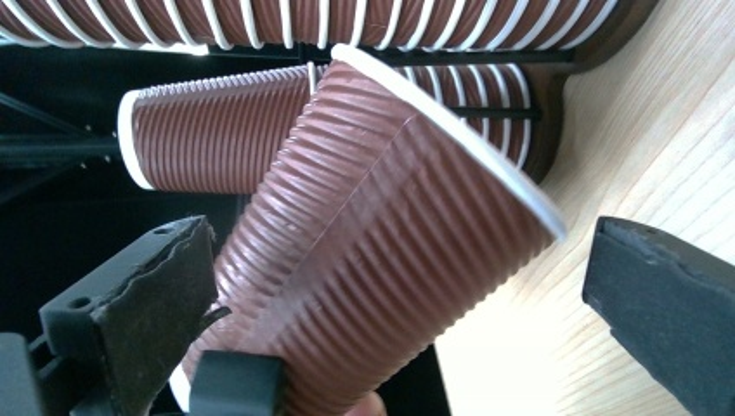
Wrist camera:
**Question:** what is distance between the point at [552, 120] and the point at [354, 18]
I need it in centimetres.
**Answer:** Best guess: 13 centimetres.

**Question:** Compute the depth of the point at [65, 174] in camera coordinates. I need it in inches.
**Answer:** About 55 inches.

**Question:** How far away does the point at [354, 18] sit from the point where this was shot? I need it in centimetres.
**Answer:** About 16 centimetres from the camera.

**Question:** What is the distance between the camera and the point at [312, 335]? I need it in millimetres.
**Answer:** Close to 110 millimetres.

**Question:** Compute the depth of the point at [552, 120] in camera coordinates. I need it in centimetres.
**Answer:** It's 22 centimetres away.

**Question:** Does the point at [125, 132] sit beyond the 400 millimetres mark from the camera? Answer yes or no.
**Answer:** No.

